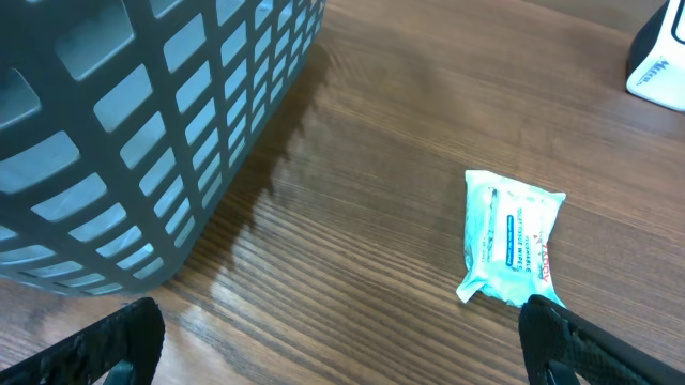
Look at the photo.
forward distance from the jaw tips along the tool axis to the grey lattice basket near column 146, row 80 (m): 0.061
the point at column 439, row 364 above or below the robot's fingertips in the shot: below
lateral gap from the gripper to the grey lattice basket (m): left: 0.072
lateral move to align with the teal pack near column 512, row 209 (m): right: 0.136
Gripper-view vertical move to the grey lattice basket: up
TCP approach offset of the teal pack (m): 0.174
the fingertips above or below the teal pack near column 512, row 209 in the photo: below
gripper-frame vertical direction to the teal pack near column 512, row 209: down
